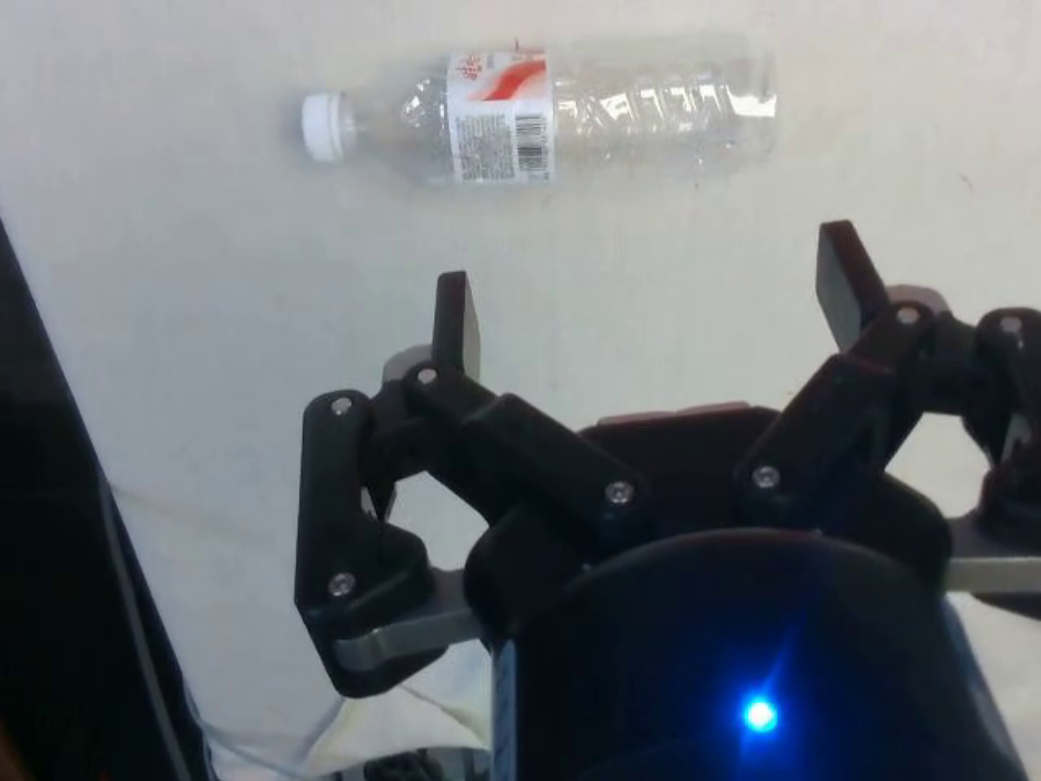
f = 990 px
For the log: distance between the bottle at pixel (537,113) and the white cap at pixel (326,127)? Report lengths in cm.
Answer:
approx. 10.4 cm
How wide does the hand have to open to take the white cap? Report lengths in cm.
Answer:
approx. 2.6 cm
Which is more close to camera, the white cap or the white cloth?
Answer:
the white cap
